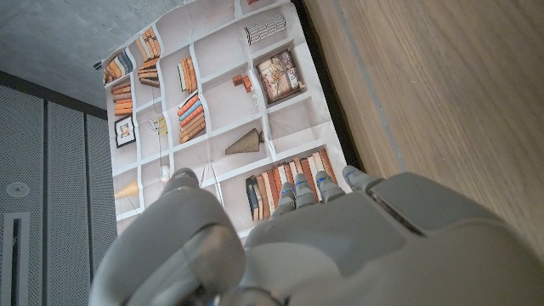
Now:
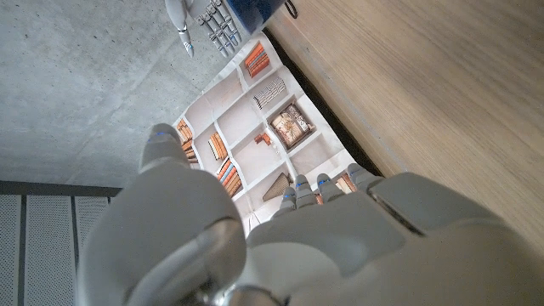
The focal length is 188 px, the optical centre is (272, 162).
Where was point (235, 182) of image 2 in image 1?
[199, 123]
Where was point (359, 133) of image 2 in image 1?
[353, 103]
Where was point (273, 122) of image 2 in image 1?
[259, 66]
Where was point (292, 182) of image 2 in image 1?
[263, 143]
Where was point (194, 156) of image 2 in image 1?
[156, 78]
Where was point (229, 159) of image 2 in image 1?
[197, 94]
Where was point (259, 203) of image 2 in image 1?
[220, 155]
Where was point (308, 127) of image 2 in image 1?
[298, 84]
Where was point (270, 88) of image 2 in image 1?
[267, 24]
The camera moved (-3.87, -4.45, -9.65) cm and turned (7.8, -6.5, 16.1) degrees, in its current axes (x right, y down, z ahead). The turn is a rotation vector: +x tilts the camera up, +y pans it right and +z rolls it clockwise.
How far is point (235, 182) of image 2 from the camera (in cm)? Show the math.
In image 1: (199, 123)
Lens distortion: small
Corrected for the turn = (199, 123) rotated by (-7.8, 6.5, -16.1) degrees = (219, 167)
Shift in x = 219 - 235 = -16 px
Pixels from centre = 219 - 272 = -53 px
Depth = (focal length * move right - pixels from centre * move ahead) / shift = (188 * (-3.87) - (-53) * (-9.65)) / (-16) = (-727.56 - 511.45) / (-16) = -1239.01 / (-16) = 77.4 cm
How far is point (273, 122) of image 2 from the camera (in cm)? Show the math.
In image 1: (259, 66)
Lens distortion: small, but non-square pixels can throw off triangulation
Estimated depth ~ 73.8 cm
